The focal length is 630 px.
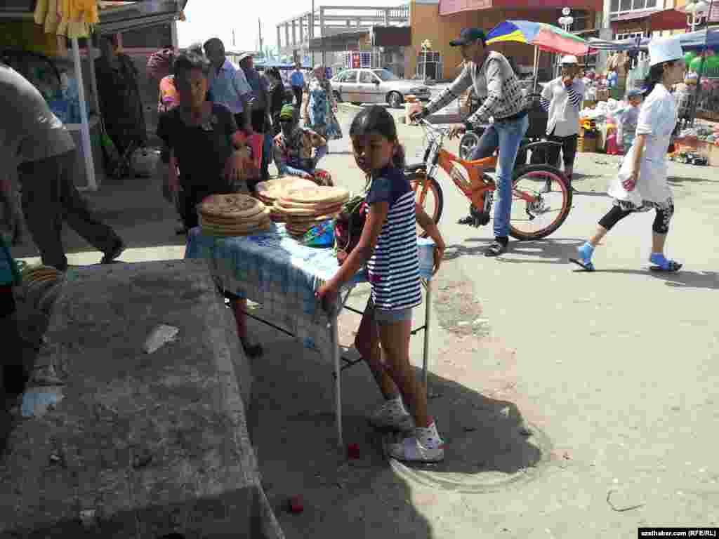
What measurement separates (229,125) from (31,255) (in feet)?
11.5

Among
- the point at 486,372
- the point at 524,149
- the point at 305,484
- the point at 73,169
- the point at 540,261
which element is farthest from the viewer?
the point at 524,149

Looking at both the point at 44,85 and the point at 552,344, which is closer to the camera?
the point at 552,344

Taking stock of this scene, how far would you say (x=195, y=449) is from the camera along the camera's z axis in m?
2.35

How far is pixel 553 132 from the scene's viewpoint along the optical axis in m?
10.0

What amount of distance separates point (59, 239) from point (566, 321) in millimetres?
4077

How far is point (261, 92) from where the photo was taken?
9.70m

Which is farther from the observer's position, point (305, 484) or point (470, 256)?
point (470, 256)

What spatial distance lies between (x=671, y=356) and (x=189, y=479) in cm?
356

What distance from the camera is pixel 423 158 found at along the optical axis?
686cm

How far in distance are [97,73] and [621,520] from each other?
11.9 meters

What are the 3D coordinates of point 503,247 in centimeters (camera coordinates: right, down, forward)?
(154, -24, 679)

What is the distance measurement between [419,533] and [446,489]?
0.35 meters

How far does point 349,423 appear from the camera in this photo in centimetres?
373

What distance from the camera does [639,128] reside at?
221 inches

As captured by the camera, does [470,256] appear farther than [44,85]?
No

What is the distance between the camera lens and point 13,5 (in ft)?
26.8

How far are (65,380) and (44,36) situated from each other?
27.9ft

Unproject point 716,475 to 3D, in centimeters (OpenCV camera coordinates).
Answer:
(179, 103, 318)

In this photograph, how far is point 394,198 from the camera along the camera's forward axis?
291 cm

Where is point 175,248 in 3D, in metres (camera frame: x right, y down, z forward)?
(-1.99, -0.23, 6.89)

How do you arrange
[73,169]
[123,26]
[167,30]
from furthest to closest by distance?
[167,30] → [123,26] → [73,169]

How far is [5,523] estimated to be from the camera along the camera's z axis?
2.04 m
